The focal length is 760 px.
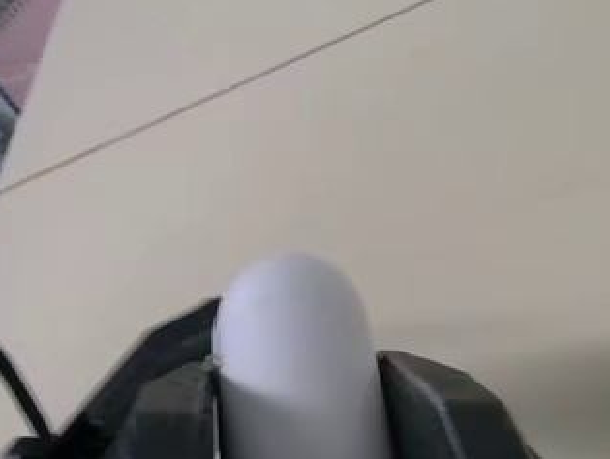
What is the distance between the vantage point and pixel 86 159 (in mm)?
546

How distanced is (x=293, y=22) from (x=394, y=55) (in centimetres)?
9.6

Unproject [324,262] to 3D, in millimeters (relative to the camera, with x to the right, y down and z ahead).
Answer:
(2, 4, 100)

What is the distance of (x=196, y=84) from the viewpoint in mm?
454

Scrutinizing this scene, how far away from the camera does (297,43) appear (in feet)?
1.255

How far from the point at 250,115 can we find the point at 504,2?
14.7cm

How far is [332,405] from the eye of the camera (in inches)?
3.26

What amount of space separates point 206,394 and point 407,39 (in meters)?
0.258

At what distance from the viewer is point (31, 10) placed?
1.014 meters

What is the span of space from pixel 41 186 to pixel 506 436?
1.909 feet

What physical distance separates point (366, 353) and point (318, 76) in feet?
0.908

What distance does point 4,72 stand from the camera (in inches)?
45.09

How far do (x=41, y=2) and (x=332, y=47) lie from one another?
29.93 inches

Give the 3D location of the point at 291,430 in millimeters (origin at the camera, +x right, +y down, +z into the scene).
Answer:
(-2, 22, 81)

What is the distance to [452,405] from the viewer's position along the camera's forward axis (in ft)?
0.243

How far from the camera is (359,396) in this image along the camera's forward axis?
0.279ft

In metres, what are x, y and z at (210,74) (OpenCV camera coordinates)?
(-0.056, -0.089, 0.445)

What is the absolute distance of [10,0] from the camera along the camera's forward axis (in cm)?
102.7
